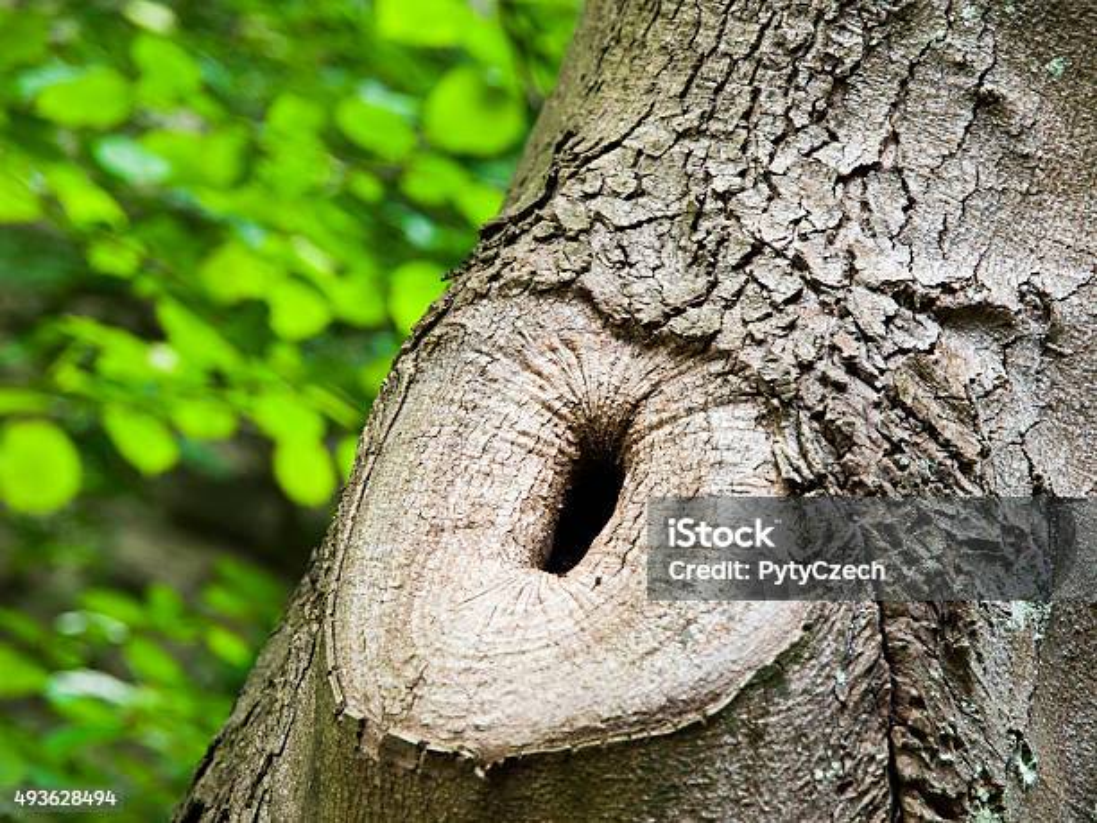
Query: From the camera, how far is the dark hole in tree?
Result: About 0.848 metres.
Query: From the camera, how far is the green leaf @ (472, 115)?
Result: About 1.427 metres.
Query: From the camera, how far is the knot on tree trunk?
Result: About 0.805 metres.
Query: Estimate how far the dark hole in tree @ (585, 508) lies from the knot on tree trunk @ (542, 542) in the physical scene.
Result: Estimated: 0.049 metres.
